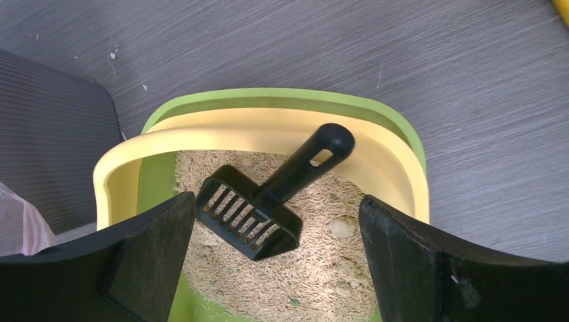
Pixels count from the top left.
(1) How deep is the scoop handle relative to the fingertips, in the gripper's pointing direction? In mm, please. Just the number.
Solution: 28
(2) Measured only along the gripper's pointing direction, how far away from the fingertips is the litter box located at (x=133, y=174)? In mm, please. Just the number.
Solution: 80
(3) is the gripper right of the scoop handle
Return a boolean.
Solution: False
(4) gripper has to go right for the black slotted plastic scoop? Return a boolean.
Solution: False
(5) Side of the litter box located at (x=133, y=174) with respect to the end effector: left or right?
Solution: left
